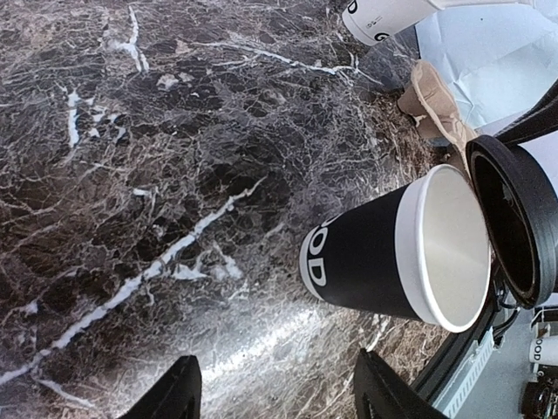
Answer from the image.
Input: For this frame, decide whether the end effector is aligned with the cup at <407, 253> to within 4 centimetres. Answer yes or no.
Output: no
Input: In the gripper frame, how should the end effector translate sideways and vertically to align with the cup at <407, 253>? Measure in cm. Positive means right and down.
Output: (5.5, -2.2)
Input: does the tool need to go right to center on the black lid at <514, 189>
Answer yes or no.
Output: yes
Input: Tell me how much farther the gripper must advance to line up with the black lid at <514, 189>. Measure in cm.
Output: 1.8
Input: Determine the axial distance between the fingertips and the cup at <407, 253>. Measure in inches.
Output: 1.5
